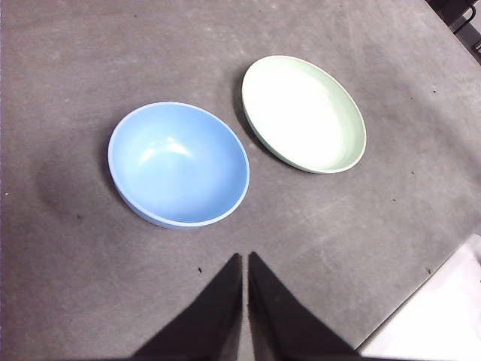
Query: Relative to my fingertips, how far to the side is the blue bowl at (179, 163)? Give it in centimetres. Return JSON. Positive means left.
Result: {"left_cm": 7}
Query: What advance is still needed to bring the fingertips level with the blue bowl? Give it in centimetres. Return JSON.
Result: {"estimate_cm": 25}
